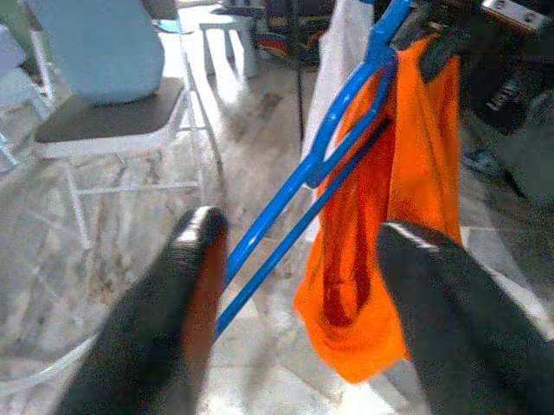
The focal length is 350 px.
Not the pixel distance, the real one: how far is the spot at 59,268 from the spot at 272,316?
67.8 centimeters

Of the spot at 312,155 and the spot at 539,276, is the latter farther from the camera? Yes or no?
Yes

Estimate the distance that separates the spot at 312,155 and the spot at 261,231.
4.9 centimeters

